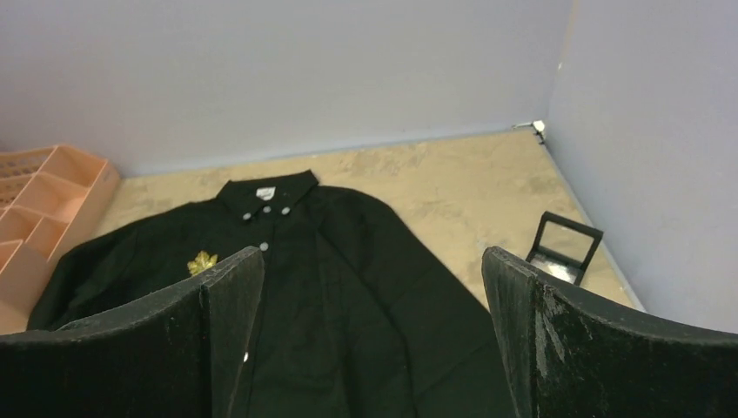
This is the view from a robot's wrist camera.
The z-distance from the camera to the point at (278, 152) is 29.0 inches.
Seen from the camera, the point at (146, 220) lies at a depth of 24.1 inches.
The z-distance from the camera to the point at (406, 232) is 21.5 inches.
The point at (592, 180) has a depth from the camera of 22.0 inches.
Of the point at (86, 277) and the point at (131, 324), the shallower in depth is the point at (131, 324).
